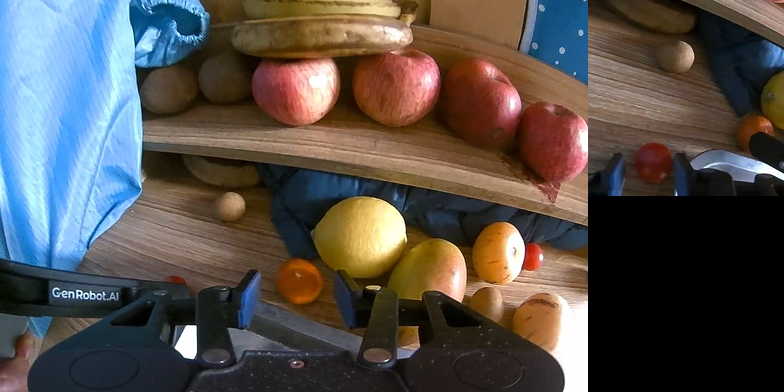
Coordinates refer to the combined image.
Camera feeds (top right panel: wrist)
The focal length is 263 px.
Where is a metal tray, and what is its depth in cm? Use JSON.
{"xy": [731, 163], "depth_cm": 18.2}
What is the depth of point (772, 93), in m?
0.21
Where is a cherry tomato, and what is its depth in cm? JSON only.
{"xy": [653, 162], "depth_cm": 16.1}
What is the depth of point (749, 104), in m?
0.22
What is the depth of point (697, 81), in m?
0.22
